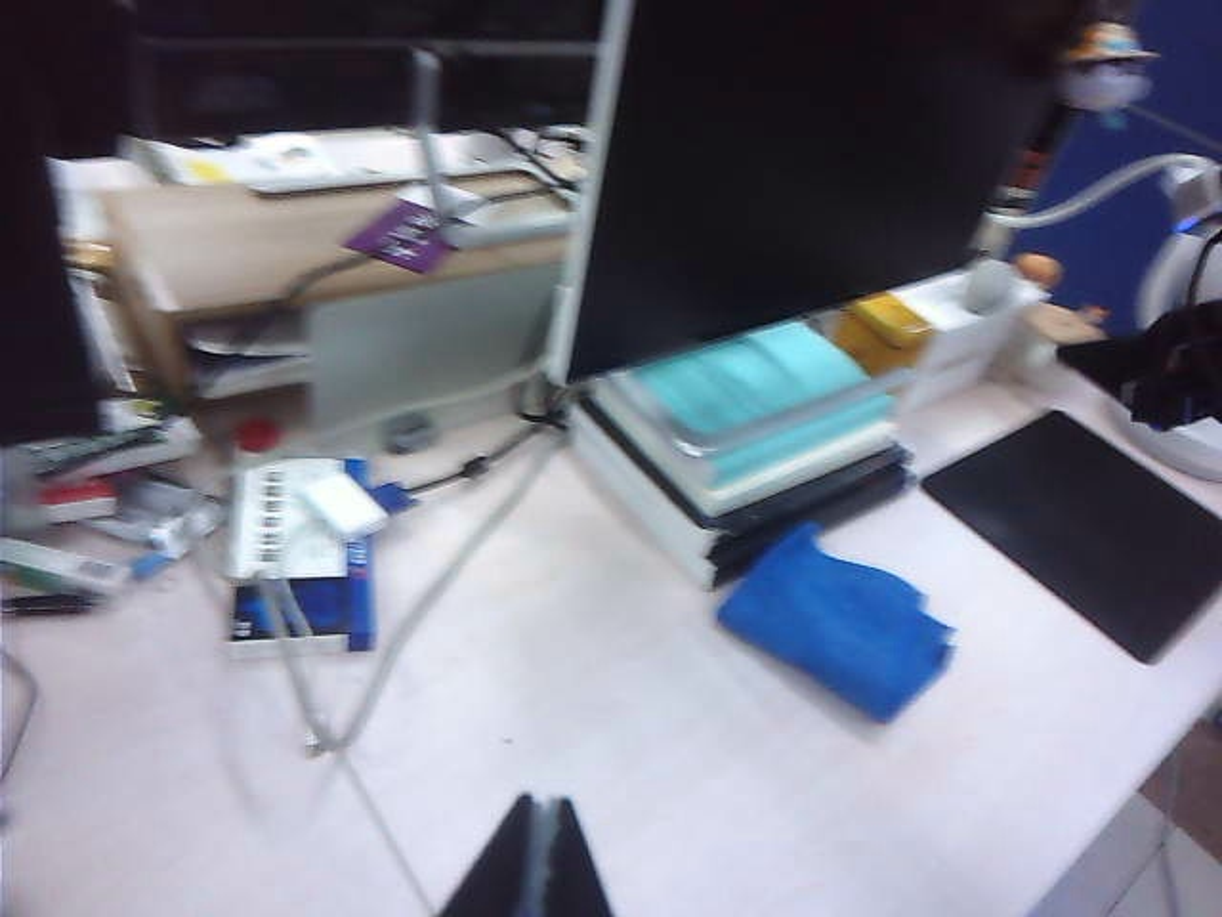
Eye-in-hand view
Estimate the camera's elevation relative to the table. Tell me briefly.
The camera is 0.557m above the table.

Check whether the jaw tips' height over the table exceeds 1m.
No.

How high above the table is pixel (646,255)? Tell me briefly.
Relative to the table, the height of pixel (646,255) is 0.280m.

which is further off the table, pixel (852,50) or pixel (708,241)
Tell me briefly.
Of pixel (852,50) and pixel (708,241), pixel (852,50) is higher.

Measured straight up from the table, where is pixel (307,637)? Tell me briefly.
Pixel (307,637) is 0.020m above the table.

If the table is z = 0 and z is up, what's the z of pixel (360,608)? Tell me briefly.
Pixel (360,608) is 0.021m above the table.

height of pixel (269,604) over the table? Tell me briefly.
Measured up from the table, pixel (269,604) is at 0.023m.

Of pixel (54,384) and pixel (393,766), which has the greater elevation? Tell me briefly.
The one that's higher is pixel (54,384).

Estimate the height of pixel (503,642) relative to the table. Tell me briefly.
Measured up from the table, pixel (503,642) is at 0.000m.

